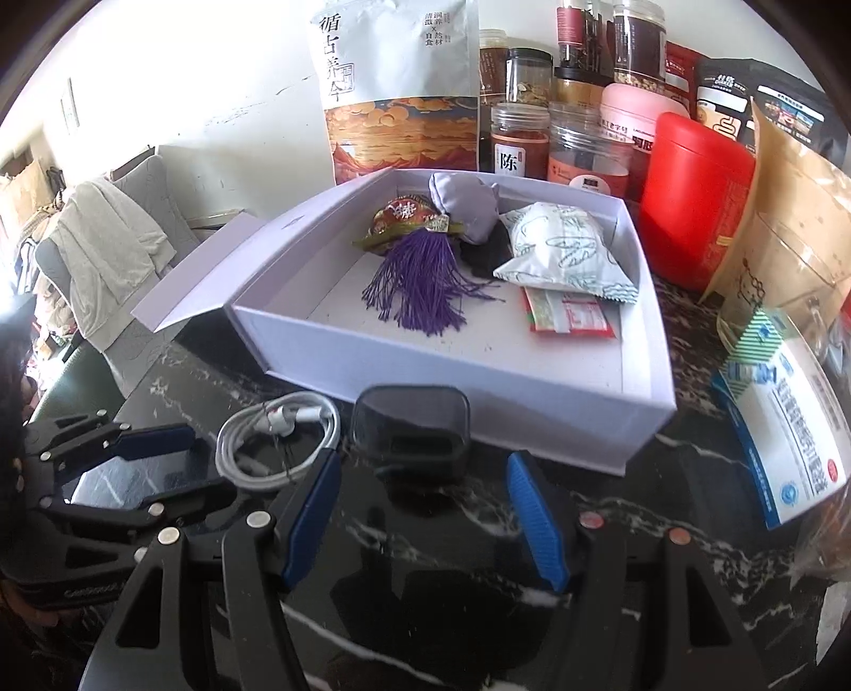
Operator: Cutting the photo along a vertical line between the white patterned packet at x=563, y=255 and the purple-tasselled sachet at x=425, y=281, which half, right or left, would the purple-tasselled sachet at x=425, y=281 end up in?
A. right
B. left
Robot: B. left
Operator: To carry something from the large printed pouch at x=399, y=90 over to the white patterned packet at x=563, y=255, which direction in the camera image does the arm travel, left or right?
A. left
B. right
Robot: B. right
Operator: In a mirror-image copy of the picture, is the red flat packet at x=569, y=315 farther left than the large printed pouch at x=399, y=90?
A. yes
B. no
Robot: A. yes
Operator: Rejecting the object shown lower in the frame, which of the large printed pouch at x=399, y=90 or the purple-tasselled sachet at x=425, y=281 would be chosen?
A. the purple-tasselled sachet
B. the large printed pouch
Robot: B. the large printed pouch
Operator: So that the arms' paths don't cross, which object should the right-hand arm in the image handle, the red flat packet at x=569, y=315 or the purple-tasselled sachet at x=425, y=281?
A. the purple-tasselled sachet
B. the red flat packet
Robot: B. the red flat packet
